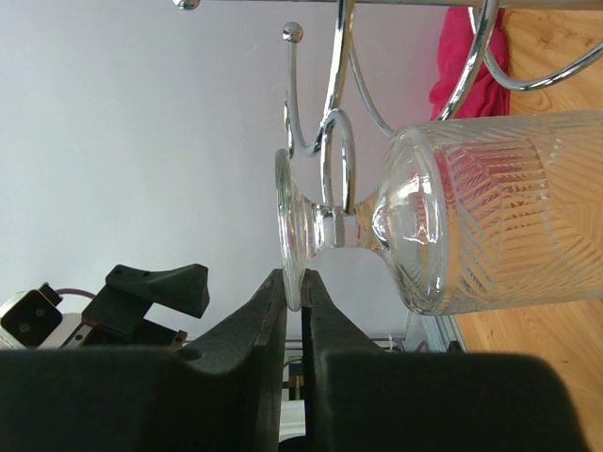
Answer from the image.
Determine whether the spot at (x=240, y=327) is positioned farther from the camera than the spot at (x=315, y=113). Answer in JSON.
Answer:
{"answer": false}
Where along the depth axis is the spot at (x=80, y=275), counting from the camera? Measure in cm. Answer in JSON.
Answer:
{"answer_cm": 84.7}
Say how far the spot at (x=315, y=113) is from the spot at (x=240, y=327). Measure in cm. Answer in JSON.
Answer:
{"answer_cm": 57.4}
